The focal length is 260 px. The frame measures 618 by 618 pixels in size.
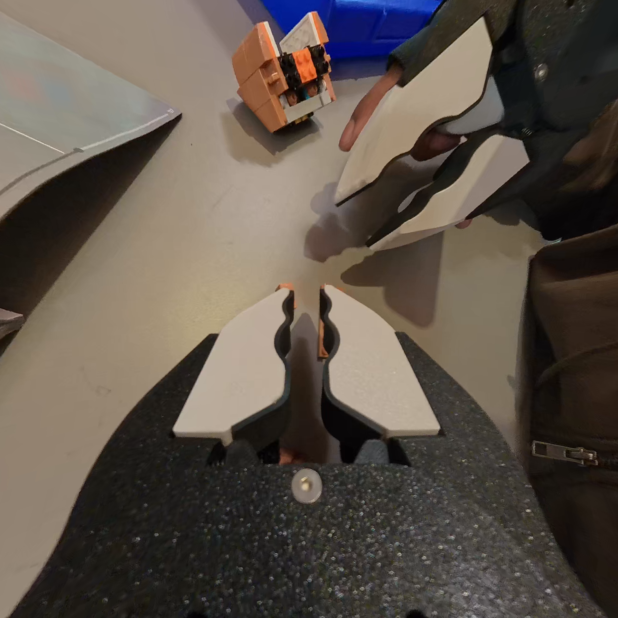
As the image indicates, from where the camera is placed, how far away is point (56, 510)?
0.334 ft

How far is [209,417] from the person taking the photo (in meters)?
0.07

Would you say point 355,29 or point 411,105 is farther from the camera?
point 355,29

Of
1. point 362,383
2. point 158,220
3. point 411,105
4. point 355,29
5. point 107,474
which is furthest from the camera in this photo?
point 355,29

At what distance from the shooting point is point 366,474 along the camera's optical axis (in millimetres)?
51

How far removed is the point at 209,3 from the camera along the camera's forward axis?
0.21 m

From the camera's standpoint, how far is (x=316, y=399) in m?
0.15

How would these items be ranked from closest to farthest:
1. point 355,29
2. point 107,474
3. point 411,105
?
point 107,474 → point 411,105 → point 355,29

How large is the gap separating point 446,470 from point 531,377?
9.52 inches

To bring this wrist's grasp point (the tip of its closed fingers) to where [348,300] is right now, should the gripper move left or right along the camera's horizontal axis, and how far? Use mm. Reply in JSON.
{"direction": "right", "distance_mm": 18}

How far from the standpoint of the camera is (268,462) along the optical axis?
13.4 centimetres

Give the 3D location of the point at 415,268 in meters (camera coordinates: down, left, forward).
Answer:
(-0.033, -0.088, 0.215)

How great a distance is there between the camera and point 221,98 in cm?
19.2

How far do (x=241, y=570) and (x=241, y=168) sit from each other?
201 millimetres

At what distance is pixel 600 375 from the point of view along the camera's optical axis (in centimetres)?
19.2

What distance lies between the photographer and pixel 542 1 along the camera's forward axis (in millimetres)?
106

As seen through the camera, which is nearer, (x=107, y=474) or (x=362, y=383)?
(x=107, y=474)

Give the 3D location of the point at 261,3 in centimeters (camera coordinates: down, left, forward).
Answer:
(-28.3, 4.4, 24.0)

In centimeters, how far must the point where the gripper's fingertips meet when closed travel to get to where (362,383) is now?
7.7

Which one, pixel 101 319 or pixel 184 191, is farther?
pixel 184 191

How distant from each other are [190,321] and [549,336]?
295mm

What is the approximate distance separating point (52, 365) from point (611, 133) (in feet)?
1.37

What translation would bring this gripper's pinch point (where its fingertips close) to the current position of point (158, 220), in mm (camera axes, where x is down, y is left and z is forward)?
(-42, 86, 5)

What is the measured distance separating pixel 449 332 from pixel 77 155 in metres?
0.25

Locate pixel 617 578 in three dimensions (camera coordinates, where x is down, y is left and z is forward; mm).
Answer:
(149, -171, 144)

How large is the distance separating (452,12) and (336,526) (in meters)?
0.18

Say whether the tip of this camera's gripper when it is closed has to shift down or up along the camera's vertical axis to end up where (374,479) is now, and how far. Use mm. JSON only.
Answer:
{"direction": "down", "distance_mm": 43}
